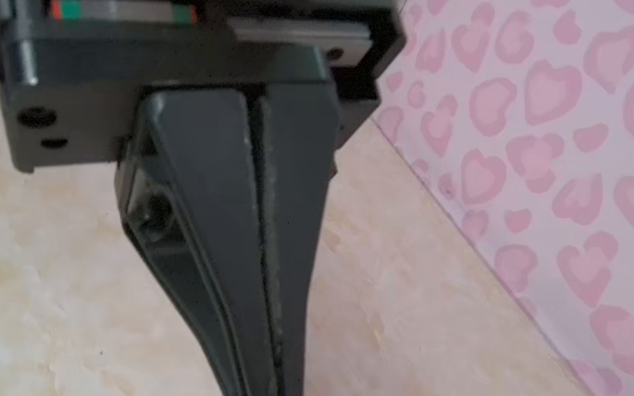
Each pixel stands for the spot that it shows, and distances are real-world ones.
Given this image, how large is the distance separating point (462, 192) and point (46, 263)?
56.4 centimetres

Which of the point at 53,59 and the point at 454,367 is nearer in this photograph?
the point at 53,59

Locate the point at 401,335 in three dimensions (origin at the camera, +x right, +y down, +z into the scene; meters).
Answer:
(0.085, 0.135, 0.542)

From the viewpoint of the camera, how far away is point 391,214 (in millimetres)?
698

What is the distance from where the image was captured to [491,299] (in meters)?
0.65

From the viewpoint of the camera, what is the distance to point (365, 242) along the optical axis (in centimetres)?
62.9

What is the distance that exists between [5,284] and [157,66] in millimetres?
370

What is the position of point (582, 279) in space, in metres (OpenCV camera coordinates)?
(0.308, 0.093, 0.642)

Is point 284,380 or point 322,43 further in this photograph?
point 322,43

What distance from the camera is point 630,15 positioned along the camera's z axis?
2.019ft

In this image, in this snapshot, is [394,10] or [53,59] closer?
[53,59]

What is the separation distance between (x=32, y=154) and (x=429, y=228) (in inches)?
24.61

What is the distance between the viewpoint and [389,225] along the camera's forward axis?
680 millimetres

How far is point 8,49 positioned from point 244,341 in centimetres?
7.3

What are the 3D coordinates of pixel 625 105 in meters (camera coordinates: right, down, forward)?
(0.331, -0.090, 0.615)

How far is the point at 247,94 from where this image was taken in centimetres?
11.8

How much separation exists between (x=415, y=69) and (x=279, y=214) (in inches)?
30.18

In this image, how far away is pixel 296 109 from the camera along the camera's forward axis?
12.1 centimetres

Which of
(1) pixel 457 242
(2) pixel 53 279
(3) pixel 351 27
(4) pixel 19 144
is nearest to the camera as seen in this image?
(4) pixel 19 144

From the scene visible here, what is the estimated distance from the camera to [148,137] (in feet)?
0.38

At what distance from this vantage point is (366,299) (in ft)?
1.83

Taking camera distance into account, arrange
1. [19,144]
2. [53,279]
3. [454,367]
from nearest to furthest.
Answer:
1. [19,144]
2. [53,279]
3. [454,367]

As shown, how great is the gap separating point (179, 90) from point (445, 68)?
29.03 inches
